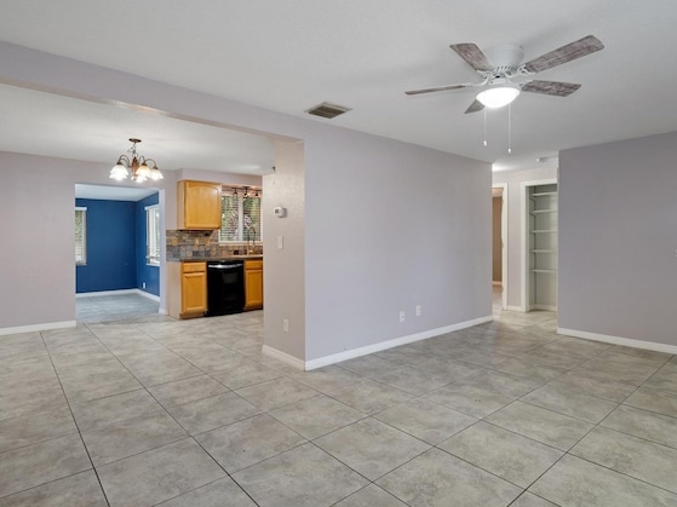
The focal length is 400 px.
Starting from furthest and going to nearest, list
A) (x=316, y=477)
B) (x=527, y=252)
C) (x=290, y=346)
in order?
(x=527, y=252) > (x=290, y=346) > (x=316, y=477)

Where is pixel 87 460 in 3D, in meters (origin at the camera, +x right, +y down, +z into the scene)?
(-1.44, 1.19, 2.24)

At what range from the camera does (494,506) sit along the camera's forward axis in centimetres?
188

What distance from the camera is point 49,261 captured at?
17.9 ft

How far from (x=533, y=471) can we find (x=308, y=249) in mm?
2453

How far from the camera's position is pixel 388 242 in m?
4.52

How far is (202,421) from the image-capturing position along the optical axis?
2.73m

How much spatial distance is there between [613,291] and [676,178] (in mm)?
1384

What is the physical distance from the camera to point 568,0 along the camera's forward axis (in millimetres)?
1960

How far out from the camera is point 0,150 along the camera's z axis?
5.06 metres

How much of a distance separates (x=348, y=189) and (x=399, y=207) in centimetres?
81

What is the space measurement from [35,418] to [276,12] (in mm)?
3131

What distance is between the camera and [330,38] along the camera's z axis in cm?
229

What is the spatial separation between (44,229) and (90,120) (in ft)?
8.34

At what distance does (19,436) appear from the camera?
2.52 metres

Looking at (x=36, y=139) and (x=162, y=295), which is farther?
(x=162, y=295)

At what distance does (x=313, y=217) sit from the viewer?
12.6ft

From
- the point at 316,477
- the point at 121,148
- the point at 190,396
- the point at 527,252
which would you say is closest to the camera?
the point at 316,477

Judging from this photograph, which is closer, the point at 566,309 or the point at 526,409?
the point at 526,409

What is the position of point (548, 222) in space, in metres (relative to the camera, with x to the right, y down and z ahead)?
(3.67, -0.55, 7.02)

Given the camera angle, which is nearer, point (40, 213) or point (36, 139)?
point (36, 139)

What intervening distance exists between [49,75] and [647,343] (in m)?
6.10

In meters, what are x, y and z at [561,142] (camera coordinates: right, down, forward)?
(2.64, -1.32, 4.73)
